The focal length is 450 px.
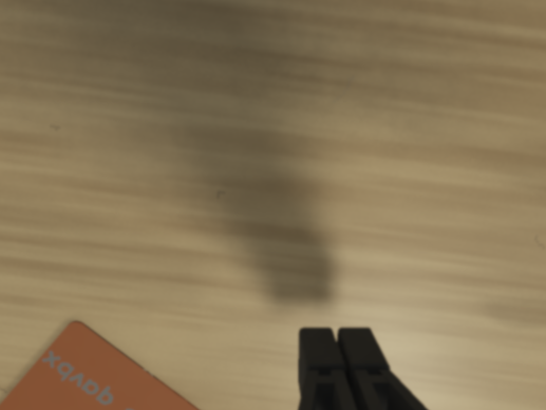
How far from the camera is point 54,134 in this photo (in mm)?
115

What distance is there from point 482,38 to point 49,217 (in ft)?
0.394

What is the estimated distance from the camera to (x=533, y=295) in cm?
13.0

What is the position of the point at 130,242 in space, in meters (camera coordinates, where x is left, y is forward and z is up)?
(0.040, 0.123, -0.010)

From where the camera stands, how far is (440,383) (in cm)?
13.5

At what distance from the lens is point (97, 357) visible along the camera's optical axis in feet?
0.425

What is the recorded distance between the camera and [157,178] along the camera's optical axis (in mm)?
119

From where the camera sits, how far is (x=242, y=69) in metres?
0.113

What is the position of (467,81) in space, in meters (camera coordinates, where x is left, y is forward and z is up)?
(-0.048, 0.116, 0.031)

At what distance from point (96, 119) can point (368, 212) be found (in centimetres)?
7.5

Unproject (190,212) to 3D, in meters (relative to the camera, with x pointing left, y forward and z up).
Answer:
(0.022, 0.121, -0.002)

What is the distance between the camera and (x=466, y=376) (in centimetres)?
13.5

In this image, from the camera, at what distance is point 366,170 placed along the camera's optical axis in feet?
0.394

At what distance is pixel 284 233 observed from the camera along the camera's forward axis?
0.123 m
